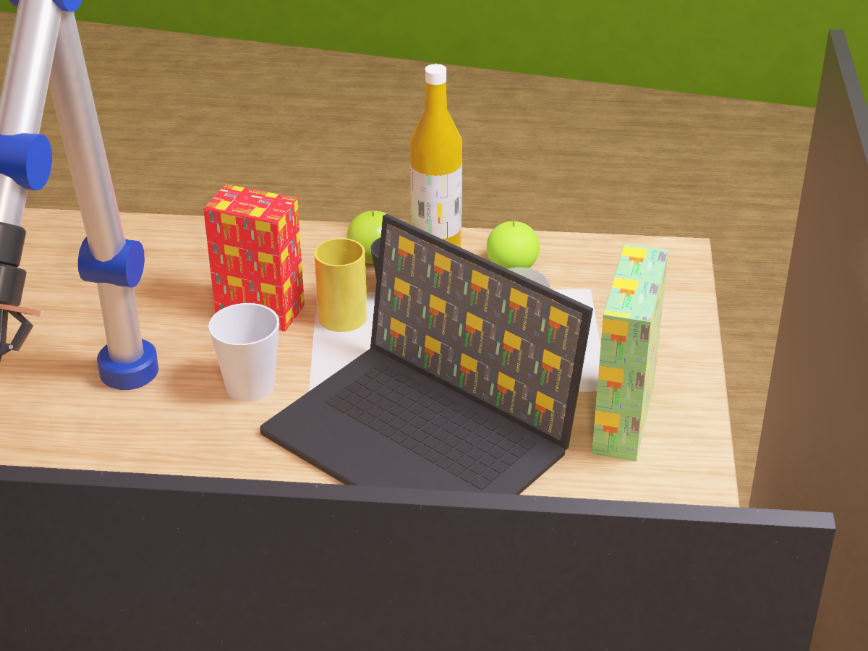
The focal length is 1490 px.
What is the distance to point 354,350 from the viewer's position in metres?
2.061

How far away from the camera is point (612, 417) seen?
184.3 cm

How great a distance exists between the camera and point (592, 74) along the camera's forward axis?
4.512m

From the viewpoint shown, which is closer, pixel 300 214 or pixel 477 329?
pixel 477 329

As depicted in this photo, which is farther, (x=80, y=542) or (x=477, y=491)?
(x=477, y=491)

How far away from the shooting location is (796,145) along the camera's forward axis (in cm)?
420.9

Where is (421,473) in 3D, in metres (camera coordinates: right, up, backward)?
(-0.016, -0.183, -1.841)

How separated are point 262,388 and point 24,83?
1.805 ft

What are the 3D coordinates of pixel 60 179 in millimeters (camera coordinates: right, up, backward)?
(-1025, 400, -4075)

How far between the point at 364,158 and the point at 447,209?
6.601 feet

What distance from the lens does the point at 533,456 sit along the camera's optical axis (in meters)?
1.864

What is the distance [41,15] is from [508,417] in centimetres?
76.0

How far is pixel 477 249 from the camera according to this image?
7.417ft

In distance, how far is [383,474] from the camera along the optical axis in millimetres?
1839

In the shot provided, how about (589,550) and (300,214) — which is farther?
(300,214)

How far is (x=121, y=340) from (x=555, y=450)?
589mm

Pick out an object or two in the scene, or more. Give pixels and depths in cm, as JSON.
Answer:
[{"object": "cup", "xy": [249, 359], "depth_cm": 191.8}, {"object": "laptop", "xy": [446, 377], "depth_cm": 197.0}]

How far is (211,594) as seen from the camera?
4.591 ft
